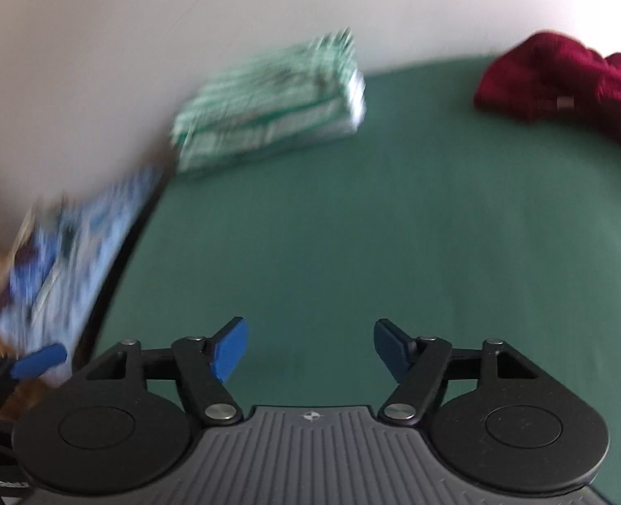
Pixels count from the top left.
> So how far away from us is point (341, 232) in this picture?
9.6 in
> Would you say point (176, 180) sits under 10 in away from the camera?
no
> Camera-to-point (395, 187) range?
9.9 in
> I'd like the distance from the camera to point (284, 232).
10.6 in
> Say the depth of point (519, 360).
2.8 in
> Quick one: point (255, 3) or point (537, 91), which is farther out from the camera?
point (255, 3)
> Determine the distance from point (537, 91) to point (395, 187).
9.0 in
